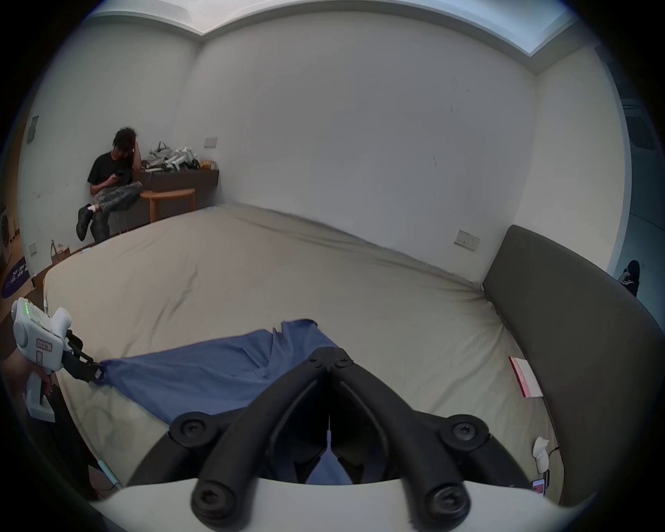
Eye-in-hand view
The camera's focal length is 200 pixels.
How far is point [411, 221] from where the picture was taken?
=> It's 117.6 centimeters away.
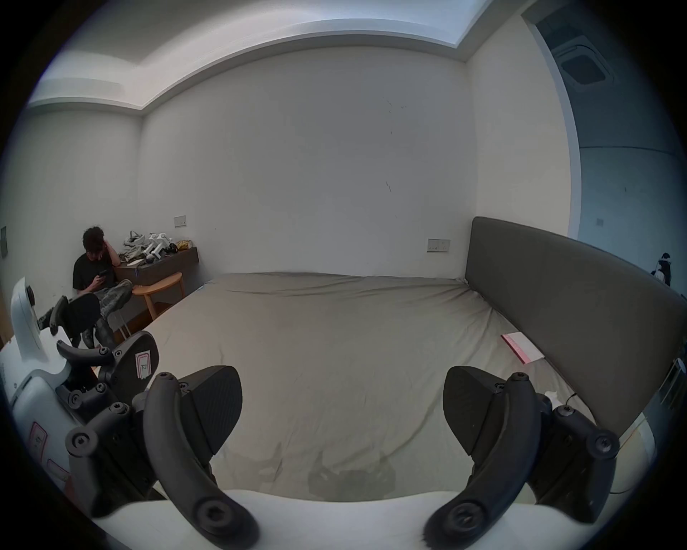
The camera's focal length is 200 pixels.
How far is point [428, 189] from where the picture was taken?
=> It's 125.4 centimeters away.
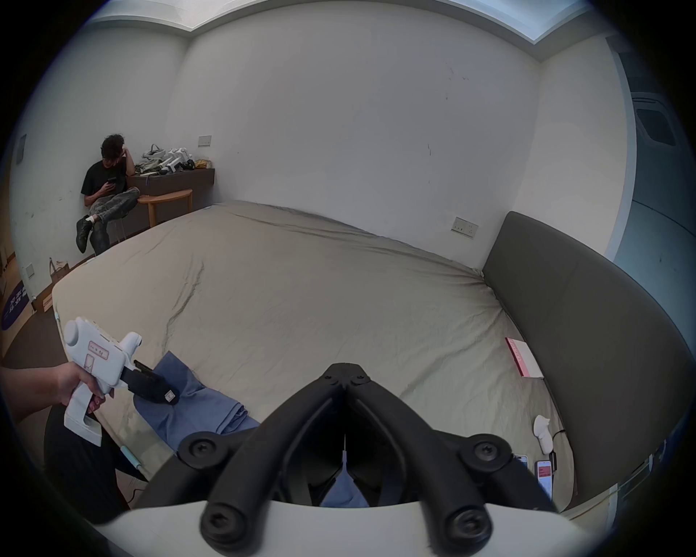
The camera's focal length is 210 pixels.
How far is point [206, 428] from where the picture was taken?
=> It's 23.9 centimeters away.
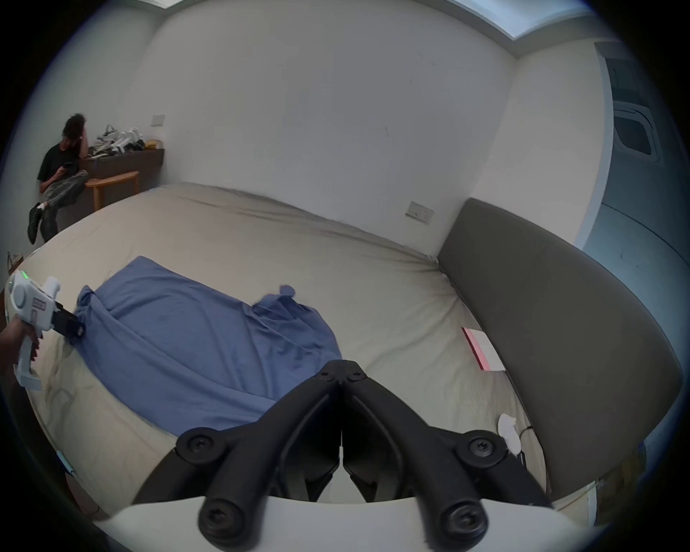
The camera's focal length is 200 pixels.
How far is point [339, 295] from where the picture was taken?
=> It's 64.3 centimeters away.
